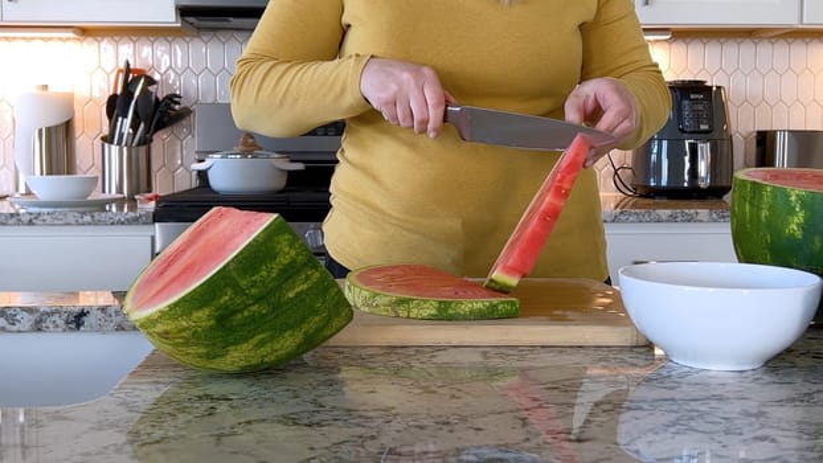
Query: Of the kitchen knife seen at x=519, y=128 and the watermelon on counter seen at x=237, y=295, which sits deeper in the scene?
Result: the kitchen knife
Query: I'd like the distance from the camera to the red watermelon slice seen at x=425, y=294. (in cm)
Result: 186.0 cm
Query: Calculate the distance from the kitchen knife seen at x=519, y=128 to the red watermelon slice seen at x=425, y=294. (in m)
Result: 0.311 m
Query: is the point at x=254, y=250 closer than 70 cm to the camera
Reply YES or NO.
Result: NO
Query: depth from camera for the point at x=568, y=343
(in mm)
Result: 1800 mm
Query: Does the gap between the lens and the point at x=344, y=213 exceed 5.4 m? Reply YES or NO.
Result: NO
